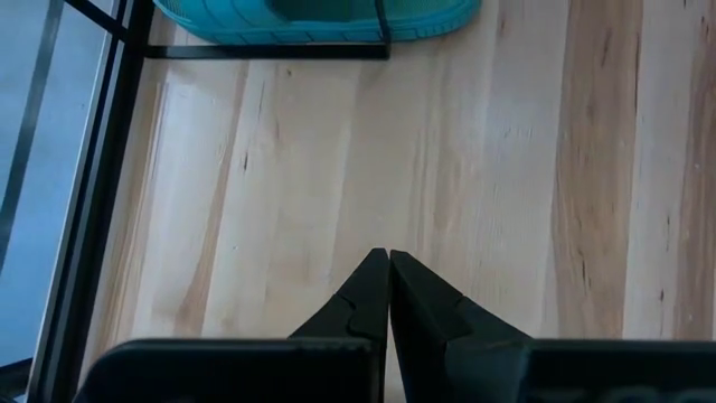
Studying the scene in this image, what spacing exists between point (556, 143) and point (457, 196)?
70 mm

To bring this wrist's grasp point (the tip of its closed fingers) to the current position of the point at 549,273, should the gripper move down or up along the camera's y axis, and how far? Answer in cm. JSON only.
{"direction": "down", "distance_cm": 2.3}

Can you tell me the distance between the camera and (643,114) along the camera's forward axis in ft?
0.723

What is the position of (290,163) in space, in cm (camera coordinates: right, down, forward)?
(-5.1, -2.9, 26.1)

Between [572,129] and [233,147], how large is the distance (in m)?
0.234

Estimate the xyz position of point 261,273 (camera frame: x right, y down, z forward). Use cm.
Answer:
(-7.0, 4.8, 25.5)

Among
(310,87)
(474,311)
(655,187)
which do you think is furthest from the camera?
(310,87)

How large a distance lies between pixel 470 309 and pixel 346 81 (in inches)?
8.78

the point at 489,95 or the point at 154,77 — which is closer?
the point at 489,95

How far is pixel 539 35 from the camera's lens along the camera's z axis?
239 mm

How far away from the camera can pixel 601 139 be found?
22.3cm

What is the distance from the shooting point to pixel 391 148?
24.8 centimetres

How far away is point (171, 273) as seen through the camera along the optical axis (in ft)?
0.880

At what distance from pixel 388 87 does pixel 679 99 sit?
0.587 feet

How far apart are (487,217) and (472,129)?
0.194ft

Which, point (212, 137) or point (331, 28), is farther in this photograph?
point (212, 137)

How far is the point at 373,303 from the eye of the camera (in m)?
0.071

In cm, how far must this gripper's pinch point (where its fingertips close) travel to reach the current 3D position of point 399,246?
13.1

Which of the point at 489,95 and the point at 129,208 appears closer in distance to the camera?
the point at 489,95

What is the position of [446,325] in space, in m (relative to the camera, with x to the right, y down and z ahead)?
(0.015, 0.021, 0.063)

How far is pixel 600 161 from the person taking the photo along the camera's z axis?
222 mm

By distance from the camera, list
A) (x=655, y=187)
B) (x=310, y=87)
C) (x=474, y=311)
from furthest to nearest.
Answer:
(x=310, y=87) → (x=655, y=187) → (x=474, y=311)

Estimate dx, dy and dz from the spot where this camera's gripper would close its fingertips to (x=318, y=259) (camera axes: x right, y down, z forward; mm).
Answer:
(-39, 18, 139)

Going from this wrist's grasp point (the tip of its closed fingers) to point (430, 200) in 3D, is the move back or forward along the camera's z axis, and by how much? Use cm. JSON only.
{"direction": "forward", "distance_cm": 12.9}

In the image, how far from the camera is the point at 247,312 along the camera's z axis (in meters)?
0.253

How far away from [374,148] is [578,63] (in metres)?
0.143

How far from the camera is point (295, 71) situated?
270mm
